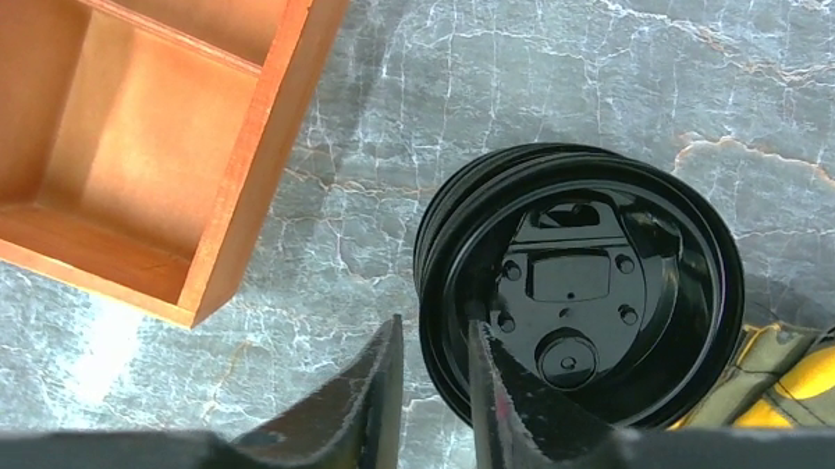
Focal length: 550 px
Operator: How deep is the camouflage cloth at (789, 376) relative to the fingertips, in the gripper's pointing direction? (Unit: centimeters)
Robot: Approximately 1.8 centimeters.
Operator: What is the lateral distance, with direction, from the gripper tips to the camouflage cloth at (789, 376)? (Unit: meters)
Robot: 0.135 meters to the right.
